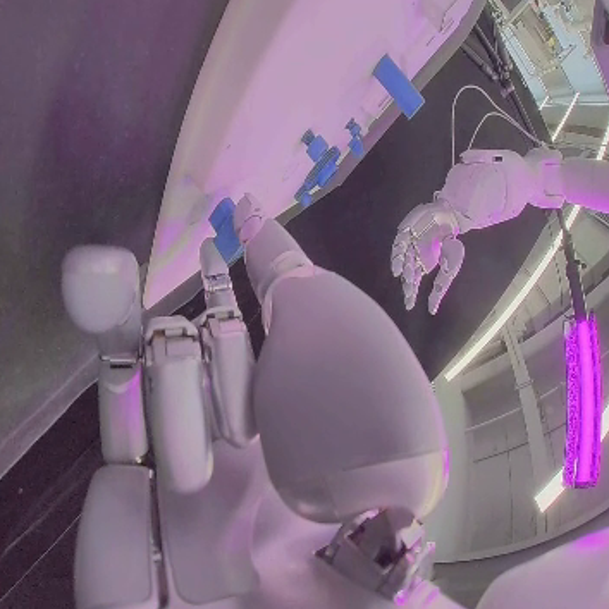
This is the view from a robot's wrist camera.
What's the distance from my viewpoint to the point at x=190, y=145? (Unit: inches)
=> 2.8 inches
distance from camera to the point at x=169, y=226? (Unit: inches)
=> 4.1 inches
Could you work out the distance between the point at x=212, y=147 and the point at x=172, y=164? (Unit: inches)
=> 0.8 inches
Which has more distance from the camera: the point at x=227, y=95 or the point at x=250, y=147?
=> the point at x=250, y=147
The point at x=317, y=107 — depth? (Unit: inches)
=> 4.3 inches
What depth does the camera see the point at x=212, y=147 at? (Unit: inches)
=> 2.8 inches
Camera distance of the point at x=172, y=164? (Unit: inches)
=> 3.0 inches
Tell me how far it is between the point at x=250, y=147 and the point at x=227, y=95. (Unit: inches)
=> 1.1 inches
